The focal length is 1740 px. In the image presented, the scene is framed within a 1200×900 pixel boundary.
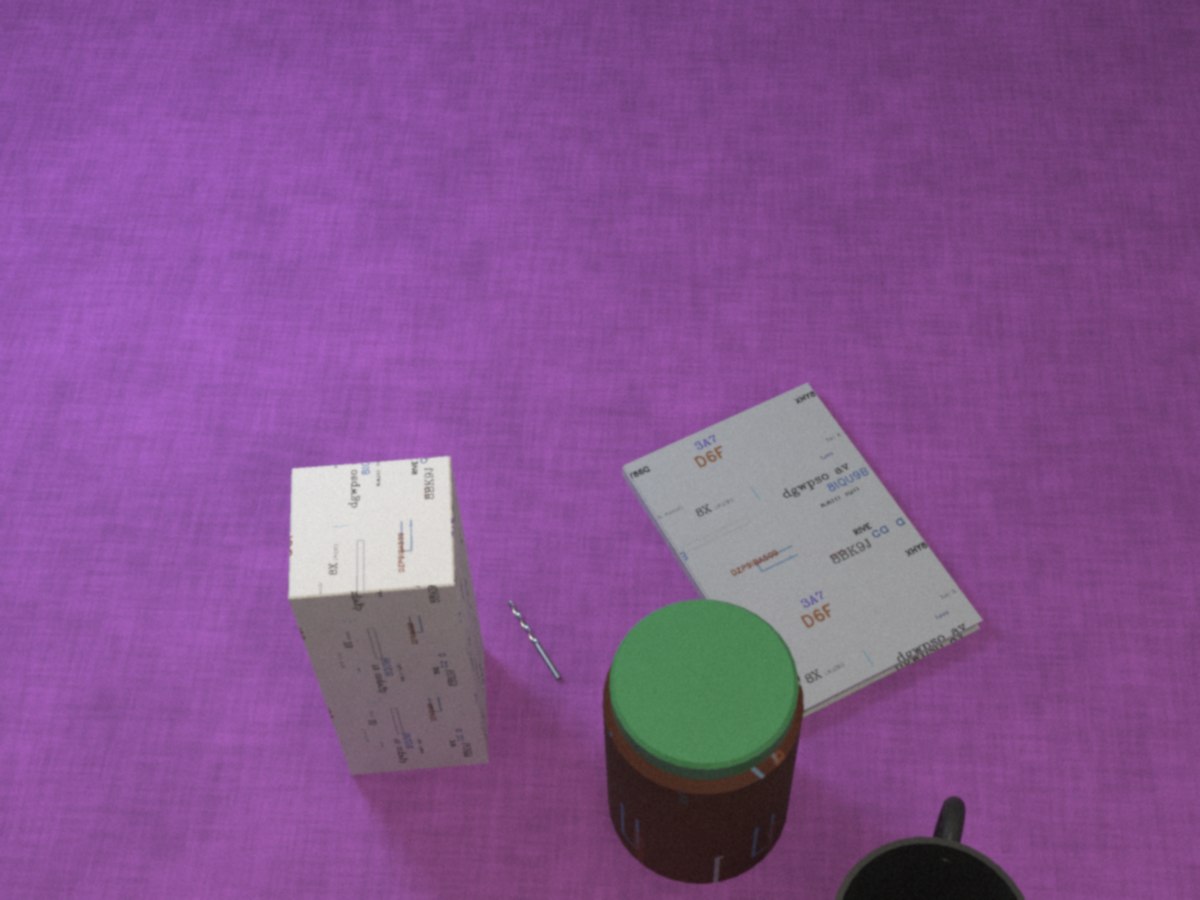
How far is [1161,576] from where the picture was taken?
936 millimetres

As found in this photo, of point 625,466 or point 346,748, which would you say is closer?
point 346,748

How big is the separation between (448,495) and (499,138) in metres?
0.43

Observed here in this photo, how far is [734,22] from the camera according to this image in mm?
1186

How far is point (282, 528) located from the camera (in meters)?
0.97

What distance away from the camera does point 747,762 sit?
2.430 feet

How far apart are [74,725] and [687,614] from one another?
34.4 cm

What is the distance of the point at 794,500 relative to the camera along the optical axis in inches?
37.69

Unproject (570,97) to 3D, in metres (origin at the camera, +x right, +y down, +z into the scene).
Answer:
(-0.020, -0.233, 1.150)

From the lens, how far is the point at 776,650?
0.77 m

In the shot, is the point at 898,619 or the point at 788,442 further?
the point at 788,442

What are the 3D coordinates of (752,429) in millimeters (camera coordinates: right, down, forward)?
(86, -12, 985)

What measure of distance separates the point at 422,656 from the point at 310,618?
0.06 meters

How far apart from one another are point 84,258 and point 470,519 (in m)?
0.32

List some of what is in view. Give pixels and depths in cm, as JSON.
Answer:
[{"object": "mug", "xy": [930, 867], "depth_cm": 77.5}, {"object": "book", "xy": [803, 543], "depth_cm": 94.2}]

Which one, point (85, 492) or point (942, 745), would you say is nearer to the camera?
point (942, 745)

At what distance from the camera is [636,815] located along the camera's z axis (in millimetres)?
801

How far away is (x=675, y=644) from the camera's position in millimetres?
769
